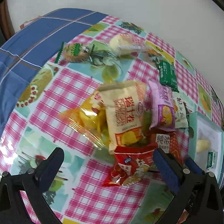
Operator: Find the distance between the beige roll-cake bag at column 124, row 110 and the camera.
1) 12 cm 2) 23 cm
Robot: 1)
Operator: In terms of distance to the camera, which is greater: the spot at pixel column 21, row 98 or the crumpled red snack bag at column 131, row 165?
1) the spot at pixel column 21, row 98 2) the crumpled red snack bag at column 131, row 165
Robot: 1)
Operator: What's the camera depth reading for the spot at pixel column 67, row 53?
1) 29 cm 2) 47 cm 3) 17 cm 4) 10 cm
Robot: 3)
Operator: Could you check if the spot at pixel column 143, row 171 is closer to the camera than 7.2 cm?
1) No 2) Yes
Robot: 1)
